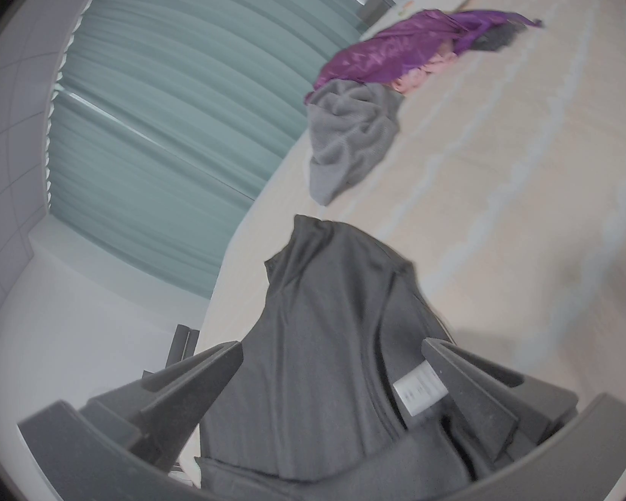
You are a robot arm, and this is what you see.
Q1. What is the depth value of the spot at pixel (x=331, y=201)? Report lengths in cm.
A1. 31.1

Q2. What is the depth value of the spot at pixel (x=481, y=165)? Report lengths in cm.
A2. 11.9

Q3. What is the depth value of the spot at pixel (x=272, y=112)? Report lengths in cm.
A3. 119.1

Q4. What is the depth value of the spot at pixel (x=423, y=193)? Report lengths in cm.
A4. 16.4

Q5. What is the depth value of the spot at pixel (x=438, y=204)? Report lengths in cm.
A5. 14.5

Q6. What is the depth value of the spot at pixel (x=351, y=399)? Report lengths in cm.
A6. 12.0

